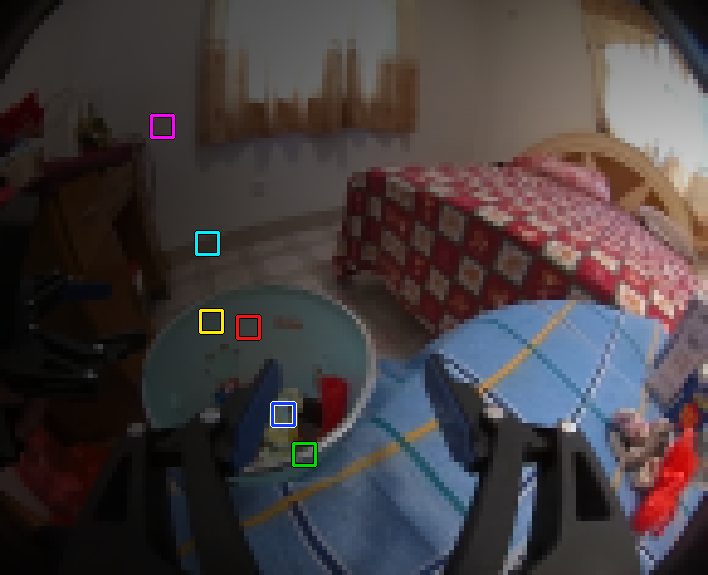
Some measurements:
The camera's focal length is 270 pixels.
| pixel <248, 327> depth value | 32.5 centimetres. |
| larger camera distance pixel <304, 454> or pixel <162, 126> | Pixel <162, 126>. |
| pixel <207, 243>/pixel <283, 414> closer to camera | Pixel <283, 414>. |
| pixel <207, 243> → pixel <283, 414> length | 153.9 centimetres. |
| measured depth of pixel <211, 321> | 29.3 centimetres. |
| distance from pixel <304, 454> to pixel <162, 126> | 161.5 centimetres. |
